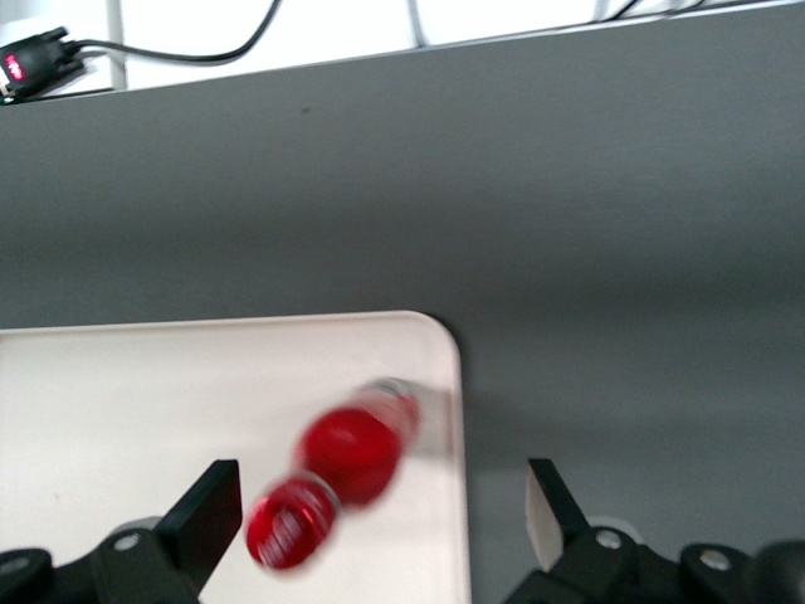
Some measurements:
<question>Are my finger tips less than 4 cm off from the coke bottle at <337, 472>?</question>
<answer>no</answer>
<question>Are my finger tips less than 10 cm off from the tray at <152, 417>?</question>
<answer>no</answer>
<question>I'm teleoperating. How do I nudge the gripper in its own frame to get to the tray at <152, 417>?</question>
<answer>left 17.9 cm; down 5.6 cm; forward 19.2 cm</answer>
